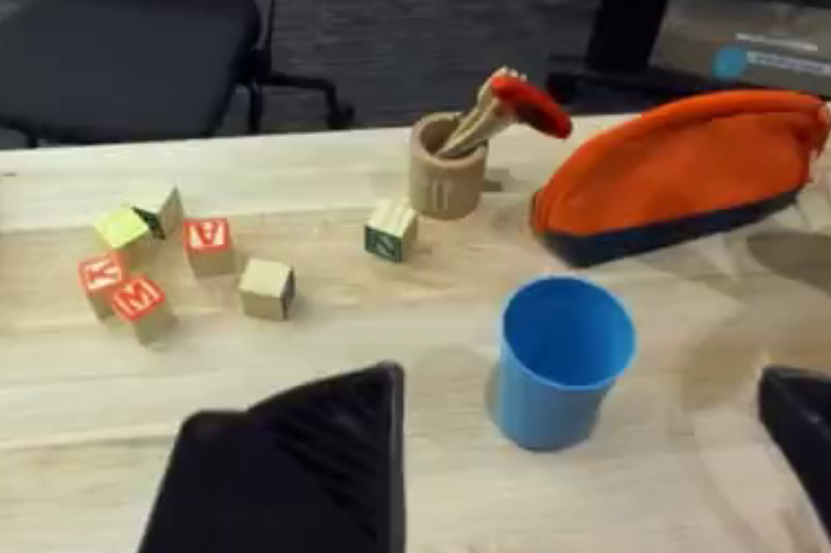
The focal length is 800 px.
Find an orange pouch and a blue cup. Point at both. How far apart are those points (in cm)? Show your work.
Orange pouch: pixel (699, 166), depth ≈ 58.6 cm
Blue cup: pixel (567, 324), depth ≈ 49.5 cm
Gap in the image plane ≈ 16.2 cm
Depth gap = 58.6 - 49.5 = 9.1 cm
Distance = sqrt(gap in the image plane^2 + depth gap^2) = sqrt(16.2^2 + 9.1^2) = 18.6 cm
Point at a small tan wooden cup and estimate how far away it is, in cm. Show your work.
Pixel: (444, 181)
Edge pixels: (412, 164), (486, 167)
Apparent size = sqrt((486 - 412)^2 + (167 - 164)^2) = 74 px
True size ≈ 5.6 cm
Depth = focal length * true size / apparent size = 800 * 5.6 / 74 = 60.5 cm
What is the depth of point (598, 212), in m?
0.578
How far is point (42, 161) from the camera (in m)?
0.653
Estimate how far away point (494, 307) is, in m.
0.583
